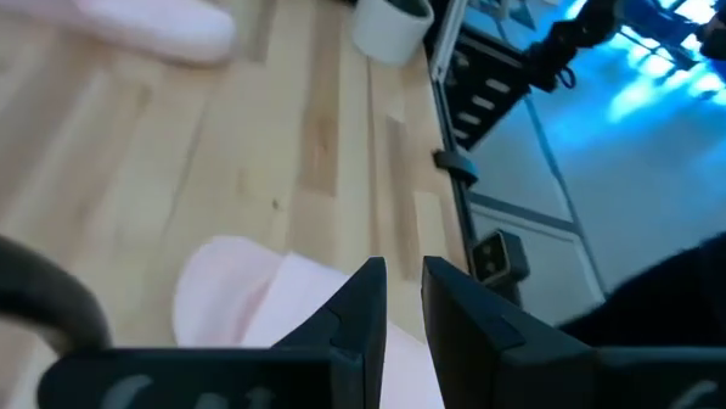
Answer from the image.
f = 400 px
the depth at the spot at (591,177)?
2254 mm
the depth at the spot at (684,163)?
2836 mm
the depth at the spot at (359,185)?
392 mm
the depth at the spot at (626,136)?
2735 mm
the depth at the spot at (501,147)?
2076 mm
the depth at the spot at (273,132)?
384 mm
